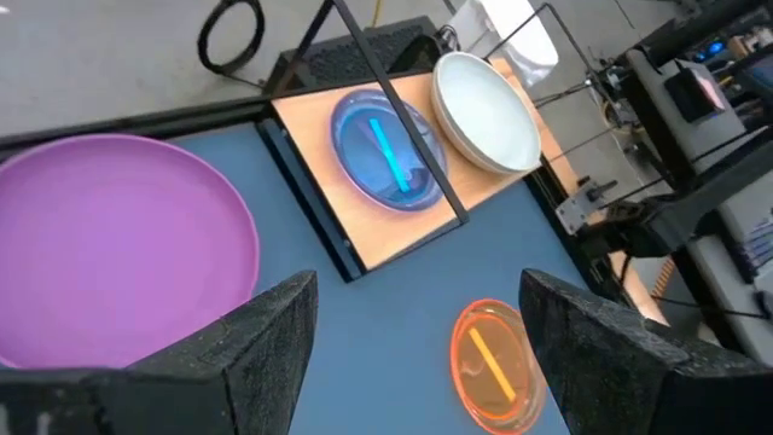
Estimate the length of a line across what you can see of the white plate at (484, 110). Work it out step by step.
Real size ≈ 18.8 cm
Edges: (443, 55), (520, 171)
Size in the image = √((520 - 443)² + (171 - 55)²) = 139 px
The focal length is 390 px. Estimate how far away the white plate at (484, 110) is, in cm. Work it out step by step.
Depth = focal length · real size / size in the image = 390 · 18.8 / 139 = 52.7 cm
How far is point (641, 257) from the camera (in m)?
0.604
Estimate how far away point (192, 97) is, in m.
1.308
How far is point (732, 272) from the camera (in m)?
0.878
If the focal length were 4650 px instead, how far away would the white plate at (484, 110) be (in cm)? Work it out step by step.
Depth = focal length · real size / size in the image = 4650 · 18.8 / 139 = 628.9 cm
